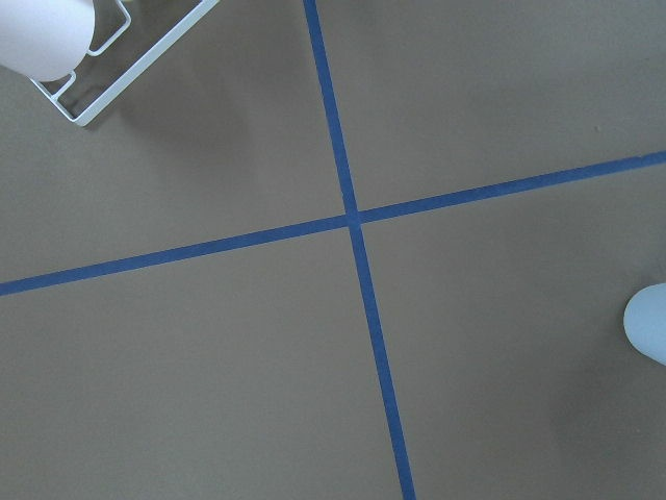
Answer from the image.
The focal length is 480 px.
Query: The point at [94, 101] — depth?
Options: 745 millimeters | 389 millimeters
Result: 389 millimeters
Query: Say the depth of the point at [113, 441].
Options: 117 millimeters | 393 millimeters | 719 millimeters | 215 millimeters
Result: 393 millimeters
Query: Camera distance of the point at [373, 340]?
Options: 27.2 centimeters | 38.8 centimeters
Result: 38.8 centimeters
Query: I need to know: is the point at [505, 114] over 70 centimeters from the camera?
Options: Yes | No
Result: No
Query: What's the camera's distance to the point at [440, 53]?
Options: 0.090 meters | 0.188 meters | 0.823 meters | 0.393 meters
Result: 0.393 meters
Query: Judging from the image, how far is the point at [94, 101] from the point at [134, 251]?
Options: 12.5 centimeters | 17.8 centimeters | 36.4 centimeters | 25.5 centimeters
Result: 12.5 centimeters
